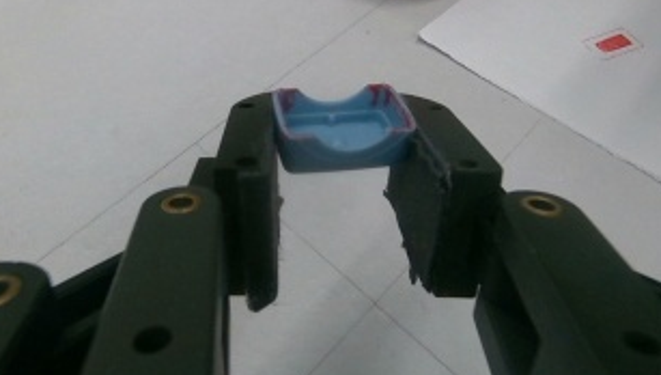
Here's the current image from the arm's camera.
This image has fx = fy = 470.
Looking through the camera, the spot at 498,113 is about 18.5 cm away.
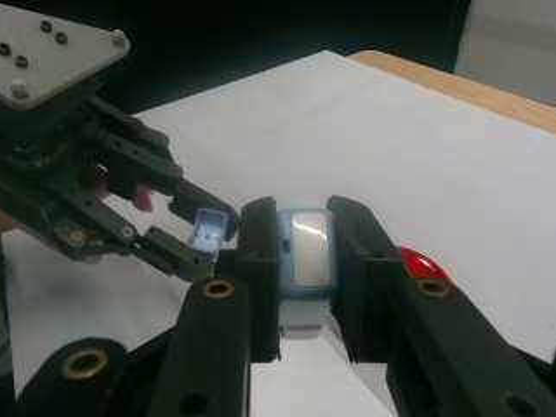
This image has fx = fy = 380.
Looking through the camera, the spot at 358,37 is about 105.1 cm away.
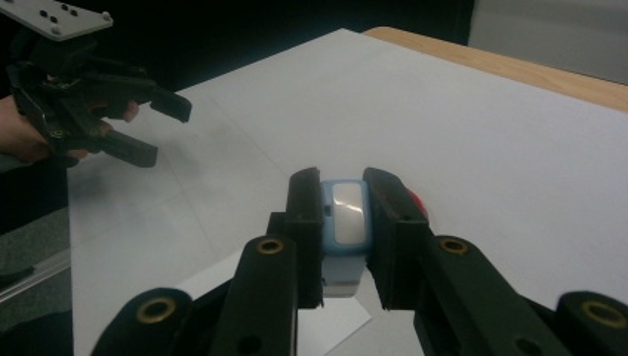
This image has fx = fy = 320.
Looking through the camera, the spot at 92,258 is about 27.6 cm away.
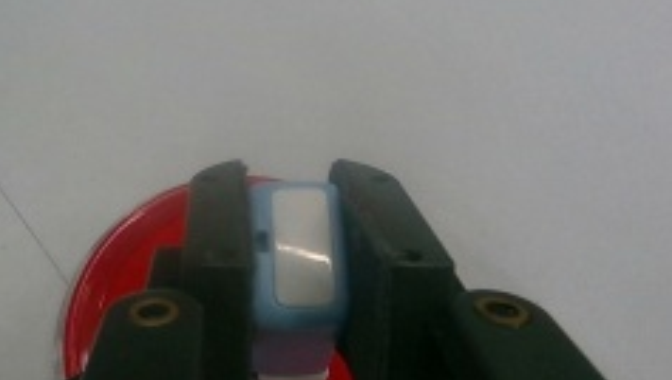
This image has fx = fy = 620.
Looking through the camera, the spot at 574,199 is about 17.6 cm away.
